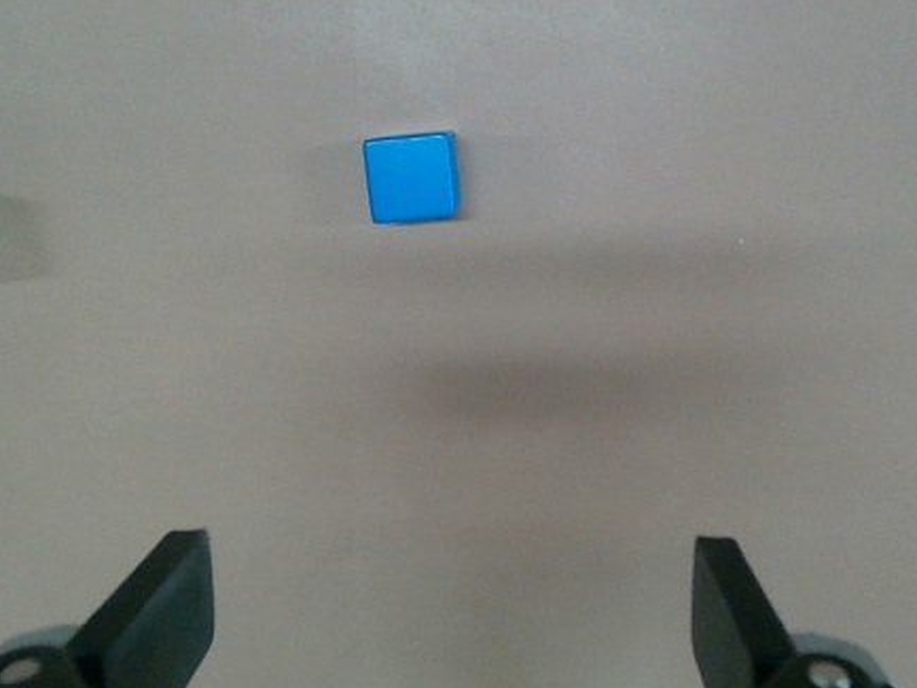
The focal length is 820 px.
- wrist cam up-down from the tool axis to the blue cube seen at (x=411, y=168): Up 7.3 cm
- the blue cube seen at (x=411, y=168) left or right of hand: Left
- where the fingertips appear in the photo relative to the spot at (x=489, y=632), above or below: Above
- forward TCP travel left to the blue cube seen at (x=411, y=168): 32.7 cm
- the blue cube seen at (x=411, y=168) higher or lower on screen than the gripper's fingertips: Higher
